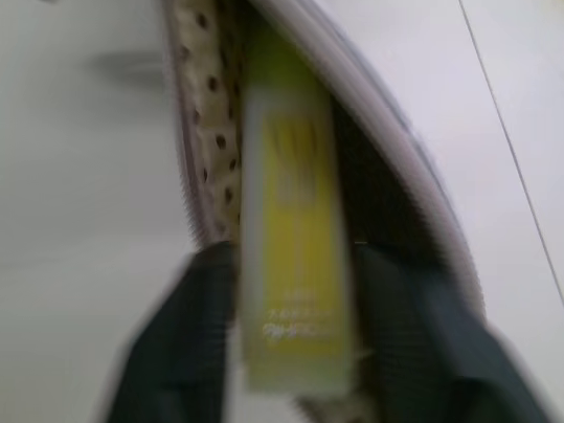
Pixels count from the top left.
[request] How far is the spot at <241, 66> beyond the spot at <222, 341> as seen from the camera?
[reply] 41 millimetres.
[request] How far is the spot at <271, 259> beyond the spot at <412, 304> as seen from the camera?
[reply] 22 millimetres.
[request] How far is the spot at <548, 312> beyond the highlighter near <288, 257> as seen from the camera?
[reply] 177 millimetres.
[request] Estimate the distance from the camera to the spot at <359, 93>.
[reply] 73 millimetres.
